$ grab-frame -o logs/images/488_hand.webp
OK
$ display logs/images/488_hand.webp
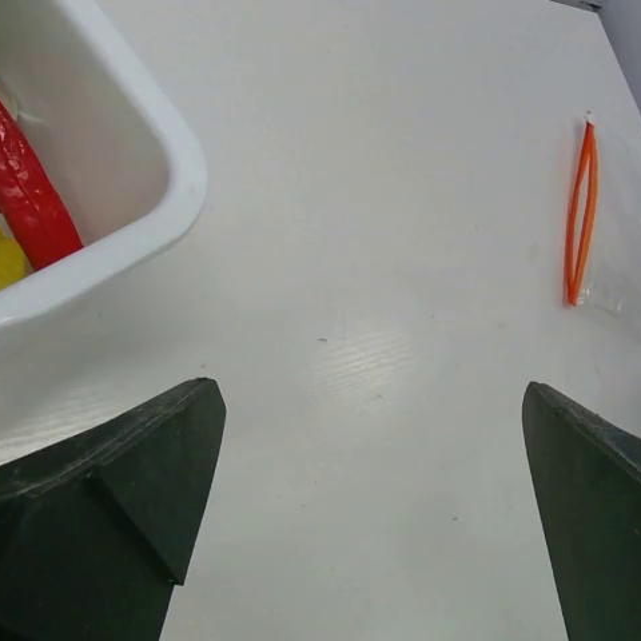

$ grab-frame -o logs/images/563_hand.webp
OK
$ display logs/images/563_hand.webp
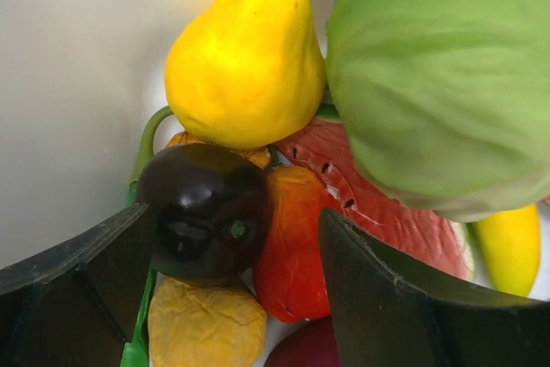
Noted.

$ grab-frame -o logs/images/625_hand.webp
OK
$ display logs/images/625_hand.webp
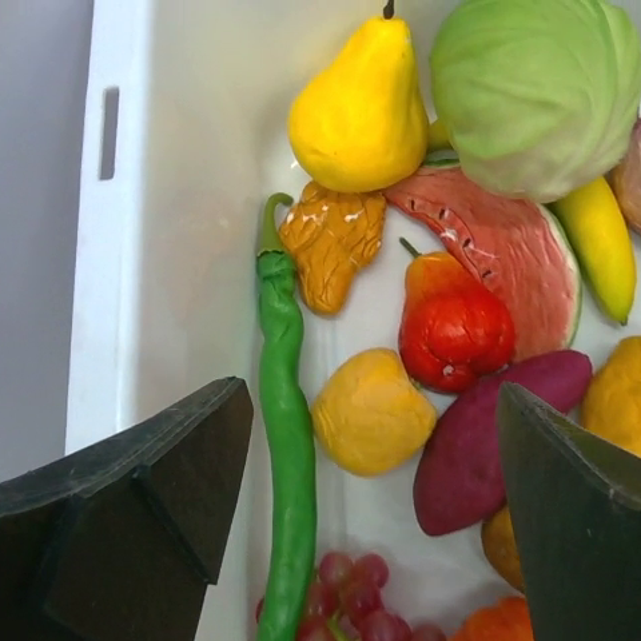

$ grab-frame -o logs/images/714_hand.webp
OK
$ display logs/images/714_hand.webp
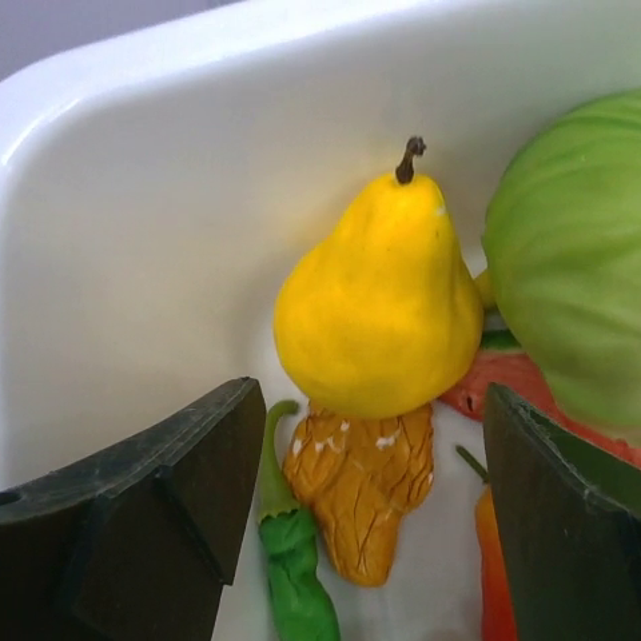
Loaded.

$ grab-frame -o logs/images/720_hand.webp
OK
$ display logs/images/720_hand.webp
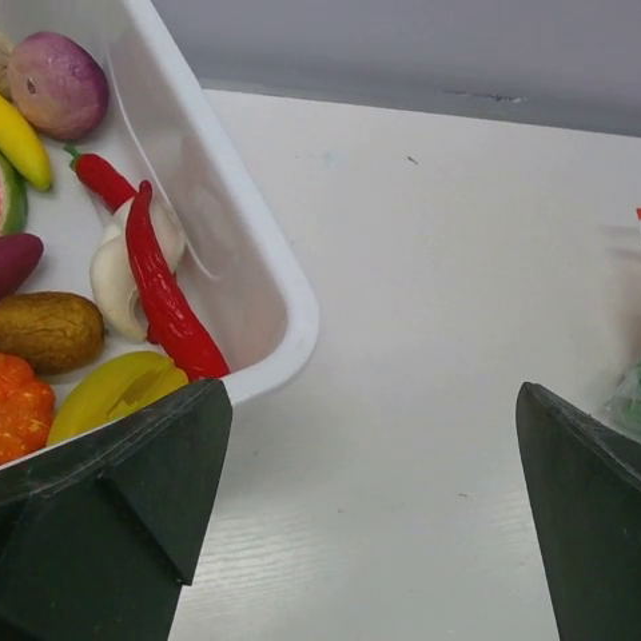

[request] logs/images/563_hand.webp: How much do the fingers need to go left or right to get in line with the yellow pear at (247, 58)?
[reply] right: 4 mm
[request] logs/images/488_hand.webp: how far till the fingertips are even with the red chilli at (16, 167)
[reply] approx. 174 mm
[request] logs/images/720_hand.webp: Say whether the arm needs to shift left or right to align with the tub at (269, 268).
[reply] left
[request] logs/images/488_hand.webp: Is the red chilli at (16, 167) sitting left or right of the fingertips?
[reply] left
